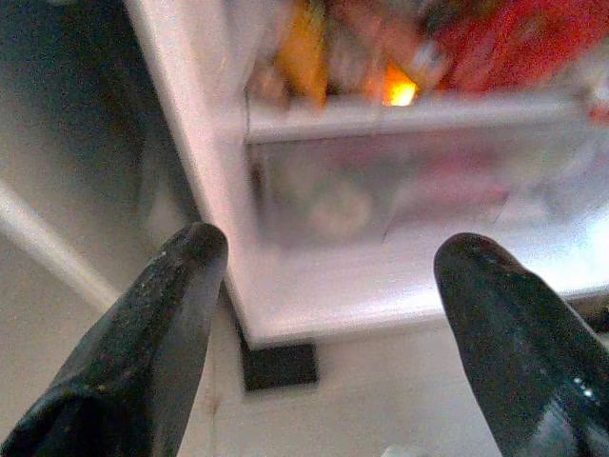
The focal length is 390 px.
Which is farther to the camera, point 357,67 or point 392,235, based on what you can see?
point 392,235

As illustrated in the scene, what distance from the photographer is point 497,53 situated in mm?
359

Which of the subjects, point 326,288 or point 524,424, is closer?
point 524,424

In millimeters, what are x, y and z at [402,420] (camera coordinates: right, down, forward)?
(139, 284, 569)

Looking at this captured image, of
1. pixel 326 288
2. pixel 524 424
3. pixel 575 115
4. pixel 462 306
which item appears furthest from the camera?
pixel 326 288

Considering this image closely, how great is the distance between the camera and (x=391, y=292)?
1.801 ft

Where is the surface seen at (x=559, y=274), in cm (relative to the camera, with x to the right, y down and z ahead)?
(38.1, 7.1, 58.5)

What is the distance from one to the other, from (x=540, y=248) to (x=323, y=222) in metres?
0.348

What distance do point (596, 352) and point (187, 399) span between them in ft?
0.234

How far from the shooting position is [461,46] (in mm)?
359

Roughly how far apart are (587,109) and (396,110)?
0.212 metres

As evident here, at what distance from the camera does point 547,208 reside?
621 mm

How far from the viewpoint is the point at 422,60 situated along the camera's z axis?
35.8cm

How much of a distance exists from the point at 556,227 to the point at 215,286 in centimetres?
66.8

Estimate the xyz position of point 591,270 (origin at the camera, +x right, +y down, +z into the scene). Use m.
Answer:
(0.437, 0.067, 0.594)

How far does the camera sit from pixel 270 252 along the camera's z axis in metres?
0.513

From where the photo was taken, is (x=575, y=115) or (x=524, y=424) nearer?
(x=524, y=424)

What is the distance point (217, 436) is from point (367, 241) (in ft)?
1.165

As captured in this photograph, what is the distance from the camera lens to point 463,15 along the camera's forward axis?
355 mm

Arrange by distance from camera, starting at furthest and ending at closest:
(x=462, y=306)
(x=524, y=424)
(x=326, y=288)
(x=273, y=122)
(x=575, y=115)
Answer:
(x=326, y=288) > (x=575, y=115) > (x=273, y=122) > (x=462, y=306) > (x=524, y=424)

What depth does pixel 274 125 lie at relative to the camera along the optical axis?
34.9 cm

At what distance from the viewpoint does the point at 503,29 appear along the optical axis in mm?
349

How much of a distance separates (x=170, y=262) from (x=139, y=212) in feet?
1.393
